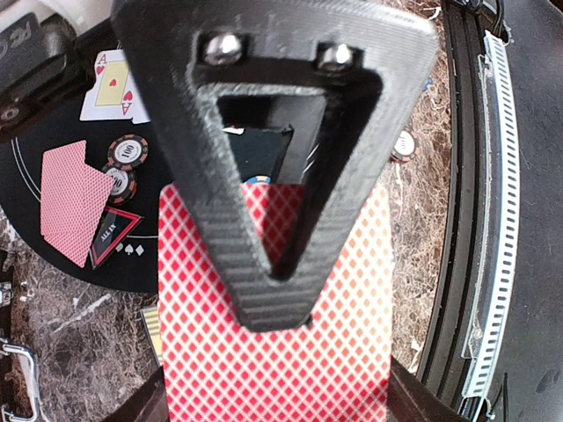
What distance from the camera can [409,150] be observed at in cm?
28.3

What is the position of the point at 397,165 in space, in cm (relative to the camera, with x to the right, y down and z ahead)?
(12.6, -4.8, 29.0)

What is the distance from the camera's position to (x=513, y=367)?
27.6 cm

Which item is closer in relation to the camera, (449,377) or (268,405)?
(268,405)

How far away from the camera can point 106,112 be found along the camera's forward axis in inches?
10.36

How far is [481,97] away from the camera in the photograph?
1.034 feet

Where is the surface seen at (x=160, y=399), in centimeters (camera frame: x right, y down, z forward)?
(-3.0, 5.0, 6.6)

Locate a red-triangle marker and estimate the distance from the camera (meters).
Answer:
[110,237], 0.247 meters

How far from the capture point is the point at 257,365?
0.232 ft

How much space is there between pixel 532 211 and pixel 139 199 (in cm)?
47.4

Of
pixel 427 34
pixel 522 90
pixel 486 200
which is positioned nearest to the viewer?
pixel 427 34

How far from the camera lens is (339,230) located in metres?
0.065

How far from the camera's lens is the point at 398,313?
0.894 feet

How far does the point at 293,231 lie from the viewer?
71 mm

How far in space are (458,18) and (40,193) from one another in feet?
1.966

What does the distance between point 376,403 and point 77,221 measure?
0.274m

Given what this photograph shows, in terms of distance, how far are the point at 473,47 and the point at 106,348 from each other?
1.952 feet

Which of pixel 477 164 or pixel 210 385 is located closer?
pixel 210 385
